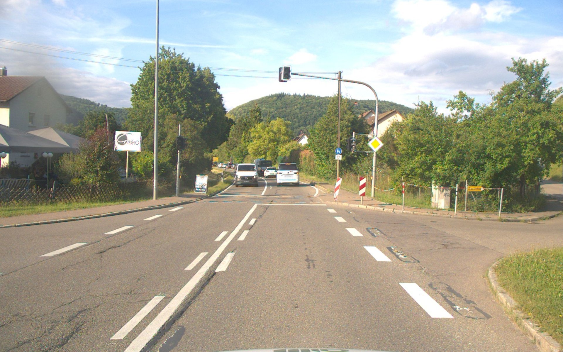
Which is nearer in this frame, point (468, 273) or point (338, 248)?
point (468, 273)

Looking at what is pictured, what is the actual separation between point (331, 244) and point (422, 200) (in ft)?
50.4

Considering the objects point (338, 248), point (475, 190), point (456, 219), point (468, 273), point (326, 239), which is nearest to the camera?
point (468, 273)

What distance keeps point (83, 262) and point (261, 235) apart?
406cm

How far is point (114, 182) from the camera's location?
79.1 feet

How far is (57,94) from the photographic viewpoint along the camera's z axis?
47.8m

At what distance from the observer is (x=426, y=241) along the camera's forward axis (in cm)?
1047

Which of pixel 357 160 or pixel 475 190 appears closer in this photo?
pixel 475 190

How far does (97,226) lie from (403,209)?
11.2 metres

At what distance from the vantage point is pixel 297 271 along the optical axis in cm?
712

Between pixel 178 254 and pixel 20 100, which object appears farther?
pixel 20 100

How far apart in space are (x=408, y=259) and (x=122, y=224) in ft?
29.2

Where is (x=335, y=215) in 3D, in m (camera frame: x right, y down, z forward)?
(1.64, 1.35, 15.91)

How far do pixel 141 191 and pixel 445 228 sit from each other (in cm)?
1795

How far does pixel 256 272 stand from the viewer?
7.08m

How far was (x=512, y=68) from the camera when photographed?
21532 millimetres

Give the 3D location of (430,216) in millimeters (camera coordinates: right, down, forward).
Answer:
(5314, 1512, 17419)

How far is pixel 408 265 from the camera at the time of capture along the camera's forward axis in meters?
7.55

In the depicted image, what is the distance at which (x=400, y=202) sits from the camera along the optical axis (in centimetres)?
2100

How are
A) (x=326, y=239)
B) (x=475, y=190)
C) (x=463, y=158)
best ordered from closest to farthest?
(x=326, y=239), (x=475, y=190), (x=463, y=158)

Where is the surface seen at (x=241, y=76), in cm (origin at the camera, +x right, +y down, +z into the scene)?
(-387, -801, 4119)

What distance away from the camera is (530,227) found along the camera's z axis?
1535 cm

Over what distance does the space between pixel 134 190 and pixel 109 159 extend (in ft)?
10.8
